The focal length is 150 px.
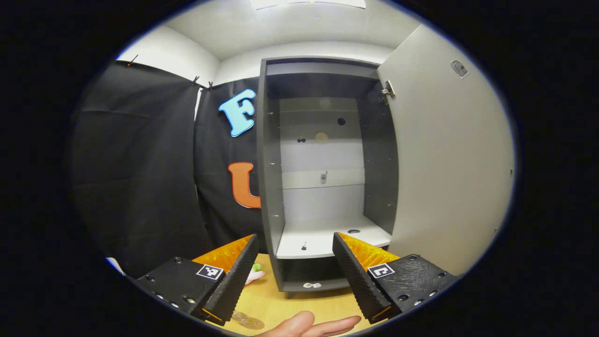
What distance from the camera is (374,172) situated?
481mm

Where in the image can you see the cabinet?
[323, 178]

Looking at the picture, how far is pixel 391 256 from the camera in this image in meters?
0.079

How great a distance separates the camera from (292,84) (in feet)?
1.324

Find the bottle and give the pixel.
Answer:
[250,322]

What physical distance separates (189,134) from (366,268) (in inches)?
41.99

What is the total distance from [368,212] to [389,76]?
539 millimetres

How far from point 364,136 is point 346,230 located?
40.6cm

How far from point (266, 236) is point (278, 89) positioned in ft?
1.664

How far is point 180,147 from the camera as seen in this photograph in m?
0.684

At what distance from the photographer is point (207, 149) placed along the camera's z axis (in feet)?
2.674

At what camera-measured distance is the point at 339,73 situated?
0.317 metres

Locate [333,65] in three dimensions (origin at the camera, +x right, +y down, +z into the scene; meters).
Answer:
(0.098, -0.342, 0.317)

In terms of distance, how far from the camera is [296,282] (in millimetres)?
383

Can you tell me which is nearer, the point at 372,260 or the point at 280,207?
the point at 372,260

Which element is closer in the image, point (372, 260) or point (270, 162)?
point (372, 260)

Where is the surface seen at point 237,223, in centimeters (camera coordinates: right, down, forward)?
(-38.7, 37.8, 81.8)

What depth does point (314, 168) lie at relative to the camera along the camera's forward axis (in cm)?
58.4

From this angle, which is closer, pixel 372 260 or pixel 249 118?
pixel 372 260
